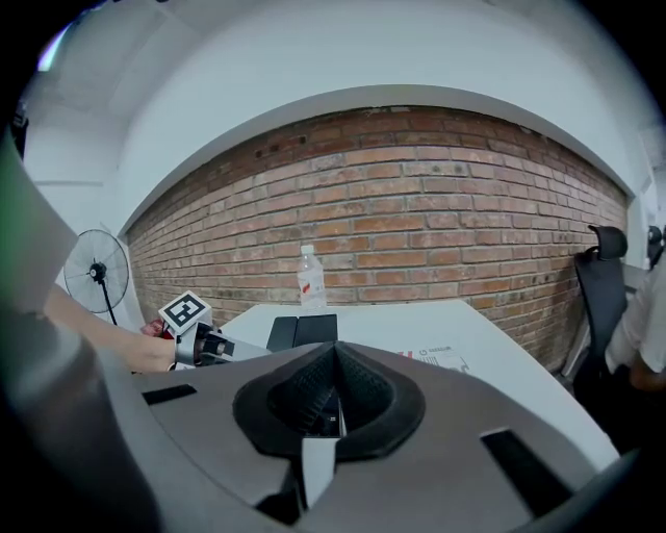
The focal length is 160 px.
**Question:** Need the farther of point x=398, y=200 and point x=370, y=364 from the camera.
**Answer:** point x=398, y=200

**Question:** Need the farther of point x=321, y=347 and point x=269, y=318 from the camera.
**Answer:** point x=269, y=318

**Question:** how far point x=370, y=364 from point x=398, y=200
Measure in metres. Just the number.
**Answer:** 0.510

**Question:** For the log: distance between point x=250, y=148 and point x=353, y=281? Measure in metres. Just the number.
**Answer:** 0.706

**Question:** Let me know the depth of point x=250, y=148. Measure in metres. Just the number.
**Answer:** 0.540

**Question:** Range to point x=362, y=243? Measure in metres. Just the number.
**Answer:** 0.514

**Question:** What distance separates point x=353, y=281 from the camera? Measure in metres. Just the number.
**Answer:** 0.541

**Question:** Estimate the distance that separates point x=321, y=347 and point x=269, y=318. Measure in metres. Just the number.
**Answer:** 0.477

